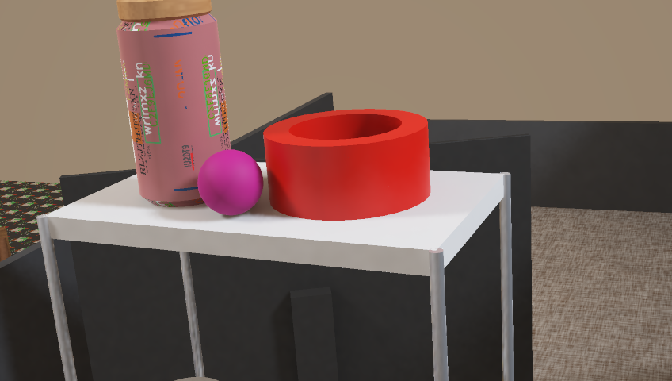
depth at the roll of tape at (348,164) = 0.54 m
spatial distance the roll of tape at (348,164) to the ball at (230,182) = 0.08 m
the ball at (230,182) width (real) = 0.04 m
